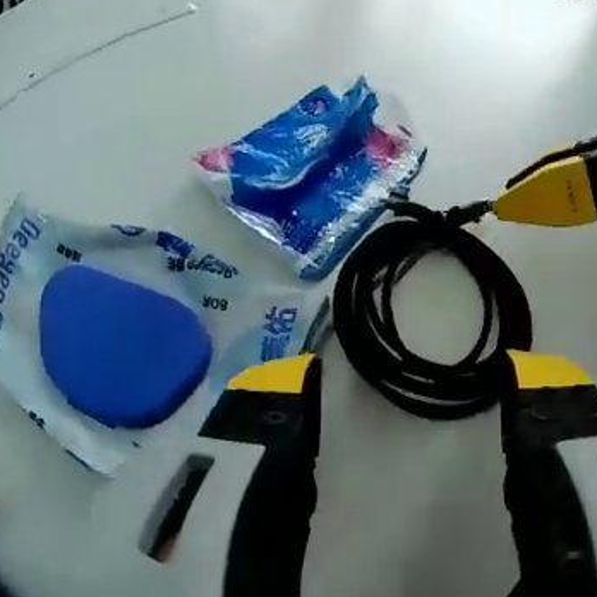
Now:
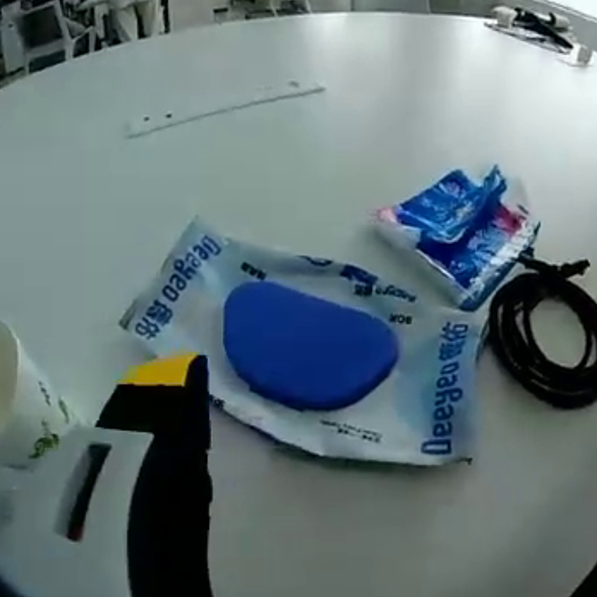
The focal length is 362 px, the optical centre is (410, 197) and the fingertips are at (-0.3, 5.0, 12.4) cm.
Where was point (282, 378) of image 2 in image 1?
[93, 389]
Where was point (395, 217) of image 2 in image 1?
[227, 158]
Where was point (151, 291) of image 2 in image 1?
out of view
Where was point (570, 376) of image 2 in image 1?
[450, 376]
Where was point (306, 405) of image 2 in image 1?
[118, 422]
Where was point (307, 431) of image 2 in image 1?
[118, 455]
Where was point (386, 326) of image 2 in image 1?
[197, 315]
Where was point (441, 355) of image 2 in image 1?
[263, 355]
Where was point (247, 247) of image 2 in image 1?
[64, 224]
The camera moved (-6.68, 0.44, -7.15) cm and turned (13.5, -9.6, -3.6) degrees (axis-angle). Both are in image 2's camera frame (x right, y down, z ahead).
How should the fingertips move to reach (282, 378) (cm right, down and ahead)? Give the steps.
Same point in image 1: (93, 389)
Lens distortion: too large to triangulate
Depth ~ 17.0 cm
Right of the camera ~ -7.0 cm
Down from the camera ~ 9.8 cm
From the fingertips = (right, down, depth) - fingertips = (-7.0, 9.8, 17.0) - (-0.3, 5.0, 12.4) = (-6.7, 4.8, 4.6) cm
Between the fingers? no
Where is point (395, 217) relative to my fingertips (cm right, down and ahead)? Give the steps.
Same point in image 1: (227, 158)
Lens distortion: too large to triangulate
Depth ~ 29.9 cm
Right of the camera = (x - centre x) * depth / focal length = (395 - 410) * 29.9 / 362 = -1.2 cm
Down from the camera = (y - centre y) * depth / focal length = (217 - 197) * 29.9 / 362 = 1.7 cm
From the fingertips = (right, down, depth) - fingertips = (-1.2, 1.7, 29.9) - (-0.3, 5.0, 12.4) = (-0.9, -3.3, 17.5) cm
Between the fingers? no
